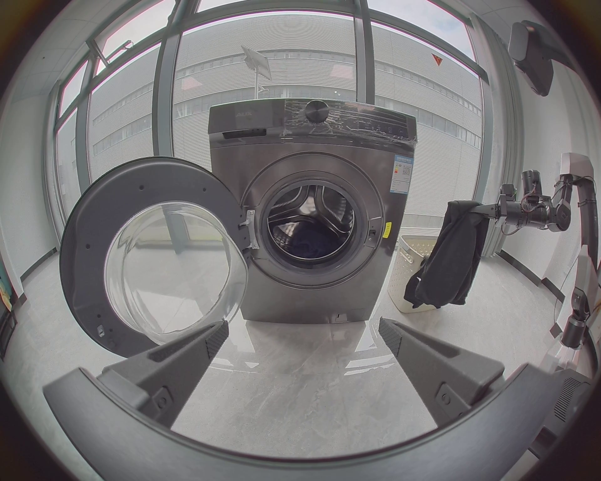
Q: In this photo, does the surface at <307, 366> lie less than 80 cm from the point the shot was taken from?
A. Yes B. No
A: A
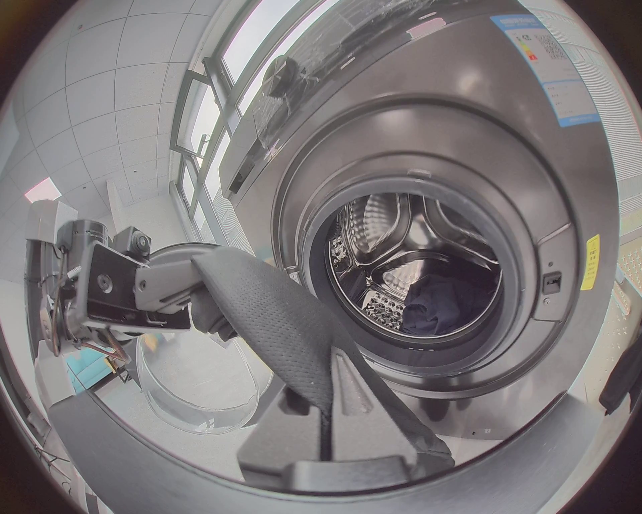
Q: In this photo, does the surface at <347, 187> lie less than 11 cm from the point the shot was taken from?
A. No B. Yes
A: A
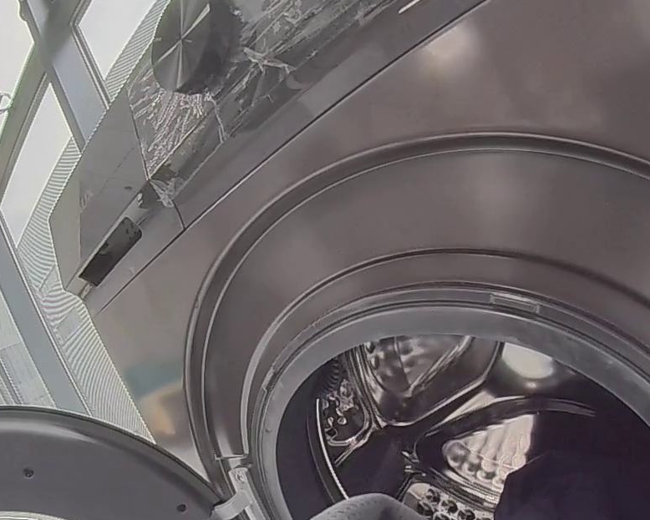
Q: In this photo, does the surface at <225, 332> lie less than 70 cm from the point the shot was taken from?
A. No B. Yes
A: B
